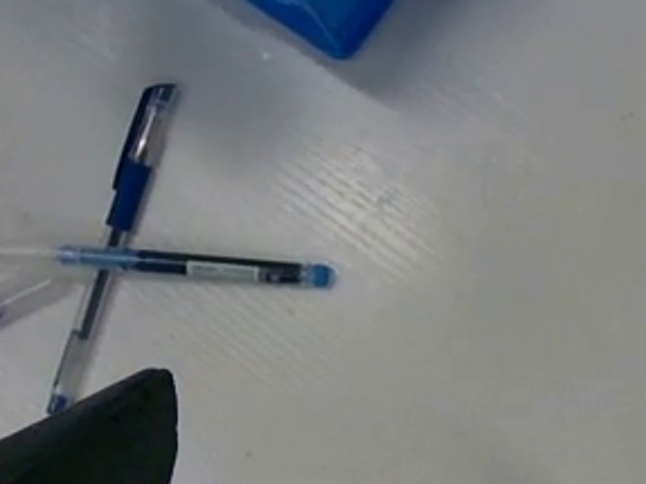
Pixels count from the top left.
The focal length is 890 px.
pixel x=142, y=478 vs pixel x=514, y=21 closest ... pixel x=142, y=478
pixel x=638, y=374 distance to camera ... 0.342 metres
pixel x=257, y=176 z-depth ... 0.386 metres
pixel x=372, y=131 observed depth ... 0.376 metres
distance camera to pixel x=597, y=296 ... 0.348 metres
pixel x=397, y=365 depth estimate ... 0.364 metres
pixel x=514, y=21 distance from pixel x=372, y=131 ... 0.075 metres
